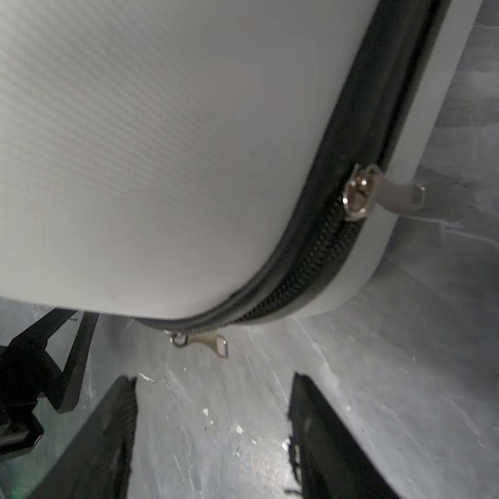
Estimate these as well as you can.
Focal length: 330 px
Query: The gripper needs to line up with the zipper at pixel 368,189; what side-to-side move does that take?
Result: right: 1.8in
Query: Give the along-axis distance from the fingertip plane to the zipper at pixel 368,189.
Result: 0.8in
